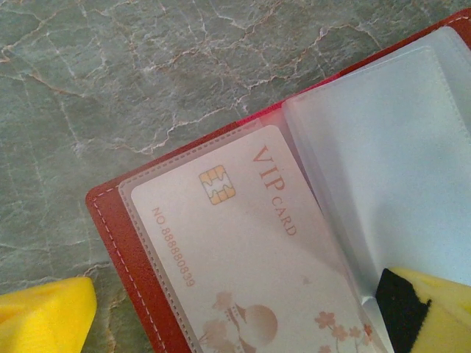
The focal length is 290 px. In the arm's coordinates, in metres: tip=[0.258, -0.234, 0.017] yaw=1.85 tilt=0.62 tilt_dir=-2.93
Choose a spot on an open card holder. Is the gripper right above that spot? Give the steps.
Open card holder: at (140, 272)
Going straight down, the gripper lands at: (235, 282)
Error right in the image ≈ -0.032 m
Error up in the image ≈ 0.003 m
Image right, in the arm's axes = (cos(yaw), sin(yaw)) = (cos(1.85), sin(1.85)) = (-0.276, 0.961)
Image up, in the arm's axes = (-sin(yaw), cos(yaw)) = (-0.961, -0.276)
Move = error right × image right + error up × image up = -0.032 × (-0.276, 0.961) + 0.003 × (-0.961, -0.276) = (0.006, -0.032) m
Goal = tip + move = (0.258, -0.234) + (0.006, -0.032) = (0.264, -0.266) m
Distance to move = √(0.006² + (-0.032)²) = 0.033 m
Lined up (within 0.02 m)? 0.033 ≥ 0.02, so no
